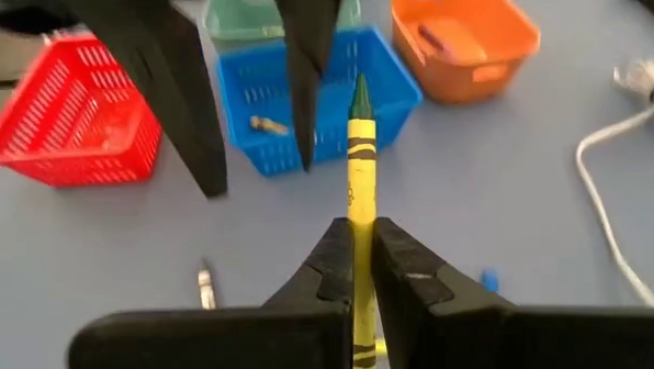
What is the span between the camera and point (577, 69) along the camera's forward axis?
1.245 feet

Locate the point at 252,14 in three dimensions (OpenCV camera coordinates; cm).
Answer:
(-8.6, -19.7, 41.1)

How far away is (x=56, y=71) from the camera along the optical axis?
0.34 metres

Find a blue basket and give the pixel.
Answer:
(346, 85)

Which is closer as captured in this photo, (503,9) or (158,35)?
(158,35)

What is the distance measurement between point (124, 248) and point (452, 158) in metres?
0.28

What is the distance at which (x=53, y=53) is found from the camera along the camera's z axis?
0.33 meters

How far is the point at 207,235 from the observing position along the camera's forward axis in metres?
0.28

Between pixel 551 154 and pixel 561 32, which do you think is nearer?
pixel 551 154

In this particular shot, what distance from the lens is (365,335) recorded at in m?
0.10

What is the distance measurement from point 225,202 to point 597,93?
14.89 inches

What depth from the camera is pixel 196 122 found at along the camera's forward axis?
0.11 meters

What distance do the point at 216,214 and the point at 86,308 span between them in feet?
0.36

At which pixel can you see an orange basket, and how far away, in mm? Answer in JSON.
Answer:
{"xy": [460, 38], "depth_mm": 409}

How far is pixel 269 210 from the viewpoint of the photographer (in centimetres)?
29.1

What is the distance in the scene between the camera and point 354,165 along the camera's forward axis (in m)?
0.11

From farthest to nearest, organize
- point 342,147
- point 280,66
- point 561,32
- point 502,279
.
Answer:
1. point 561,32
2. point 280,66
3. point 342,147
4. point 502,279

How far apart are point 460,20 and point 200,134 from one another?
40.2 centimetres

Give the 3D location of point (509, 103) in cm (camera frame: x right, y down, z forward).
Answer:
(18.2, -8.0, 35.2)
